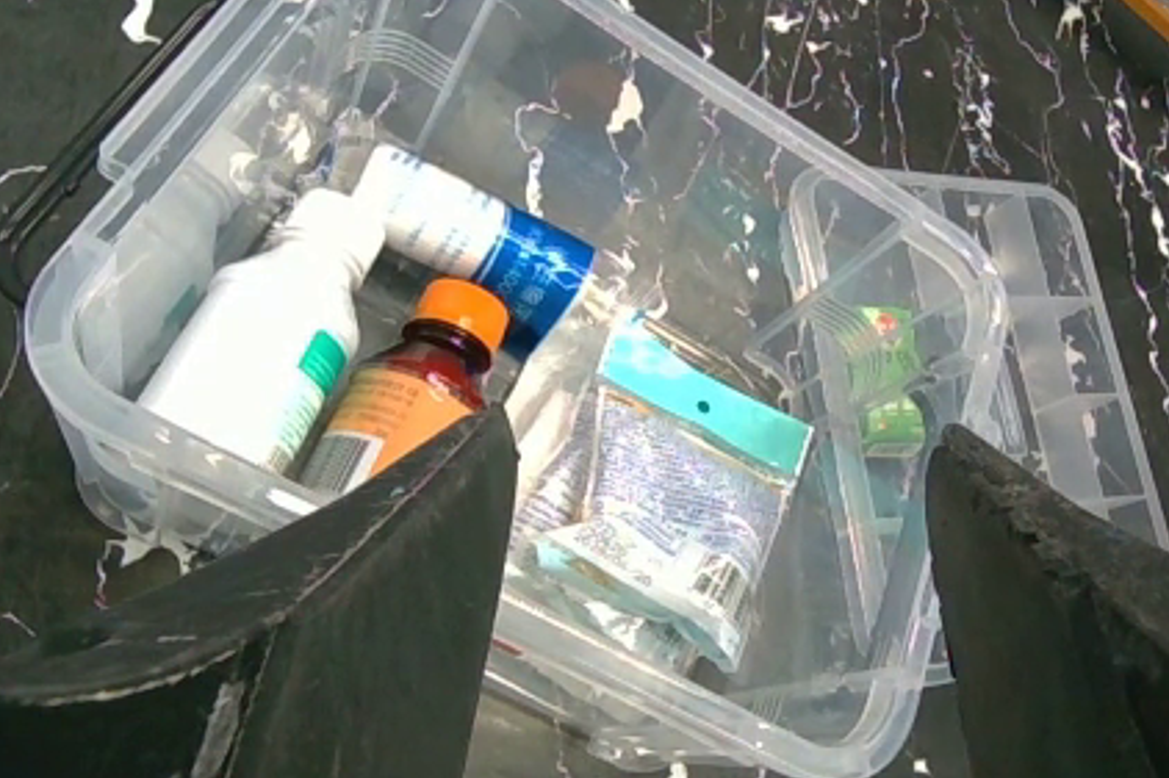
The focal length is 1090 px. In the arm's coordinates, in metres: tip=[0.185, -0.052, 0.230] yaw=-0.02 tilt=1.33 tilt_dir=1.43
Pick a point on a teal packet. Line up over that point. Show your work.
Teal packet: at (696, 460)
Spot straight below the gripper: (385, 632)
Gap right in the picture ~ 0.080 m
Gap up in the picture ~ 0.054 m
Picture right, in the arm's axes = (cos(yaw), sin(yaw)) = (cos(-0.02), sin(-0.02)) = (1.000, -0.020)
Picture up, in the arm's axes = (-sin(yaw), cos(yaw)) = (0.020, 1.000)
Move = gap right * picture right + gap up * picture up = 0.080 * (1.000, -0.020) + 0.054 * (0.020, 1.000) = (0.081, 0.052) m
Goal = tip + move = (0.185, -0.052) + (0.081, 0.052) = (0.266, 0.000) m
Distance to move = sqrt(0.081**2 + 0.052**2) = 0.096 m
Lined up before the move (within 0.02 m)? 0.096 >= 0.02, so no
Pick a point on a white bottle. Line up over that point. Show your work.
White bottle: at (253, 366)
Spot straight below the gripper: (385, 632)
Gap right in the picture ~ -0.053 m
Gap up in the picture ~ 0.061 m
Picture right, in the arm's axes = (cos(yaw), sin(yaw)) = (cos(-0.02), sin(-0.02)) = (1.000, -0.020)
Picture up, in the arm's axes = (-sin(yaw), cos(yaw)) = (0.020, 1.000)
Move = gap right * picture right + gap up * picture up = -0.053 * (1.000, -0.020) + 0.061 * (0.020, 1.000) = (-0.052, 0.062) m
Goal = tip + move = (0.185, -0.052) + (-0.052, 0.062) = (0.133, 0.010) m
Distance to move = sqrt((-0.052)**2 + 0.062**2) = 0.081 m
Lined up before the move (within 0.02 m)? 0.081 >= 0.02, so no
